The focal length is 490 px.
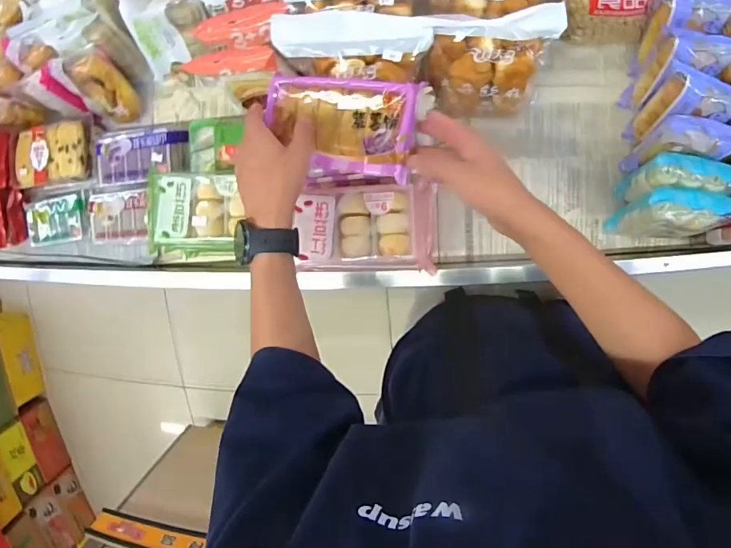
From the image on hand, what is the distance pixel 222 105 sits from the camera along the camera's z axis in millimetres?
731

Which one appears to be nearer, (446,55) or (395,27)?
(395,27)

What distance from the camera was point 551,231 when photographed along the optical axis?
41.0 cm

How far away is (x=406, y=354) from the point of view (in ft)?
2.035

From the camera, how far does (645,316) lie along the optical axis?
0.390 m

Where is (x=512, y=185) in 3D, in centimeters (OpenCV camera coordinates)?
(13.2, -7.9, 42.3)

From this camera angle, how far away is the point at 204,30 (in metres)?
0.564

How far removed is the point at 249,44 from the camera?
56.9 cm

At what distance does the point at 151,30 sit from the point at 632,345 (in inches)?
28.35

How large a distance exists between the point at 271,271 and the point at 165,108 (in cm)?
45.9

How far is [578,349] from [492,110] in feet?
1.099

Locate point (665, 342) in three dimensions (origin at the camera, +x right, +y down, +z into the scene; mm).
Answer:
(269, 71, 387)

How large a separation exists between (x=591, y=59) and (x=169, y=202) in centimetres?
62.5

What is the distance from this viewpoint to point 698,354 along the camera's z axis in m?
0.339

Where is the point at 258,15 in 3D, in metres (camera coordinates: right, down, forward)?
(-0.149, -0.314, 0.546)

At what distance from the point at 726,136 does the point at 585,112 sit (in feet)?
0.715

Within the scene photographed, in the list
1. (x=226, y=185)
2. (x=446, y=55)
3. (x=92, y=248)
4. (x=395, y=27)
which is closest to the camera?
(x=395, y=27)

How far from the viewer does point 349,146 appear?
1.799ft

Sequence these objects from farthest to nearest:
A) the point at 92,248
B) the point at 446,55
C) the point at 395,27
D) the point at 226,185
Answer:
the point at 92,248
the point at 226,185
the point at 446,55
the point at 395,27

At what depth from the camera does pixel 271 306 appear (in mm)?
454

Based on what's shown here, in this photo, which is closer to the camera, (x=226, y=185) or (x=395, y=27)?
(x=395, y=27)

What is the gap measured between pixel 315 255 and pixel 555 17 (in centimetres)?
39.5

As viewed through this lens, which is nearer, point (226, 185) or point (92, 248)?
point (226, 185)
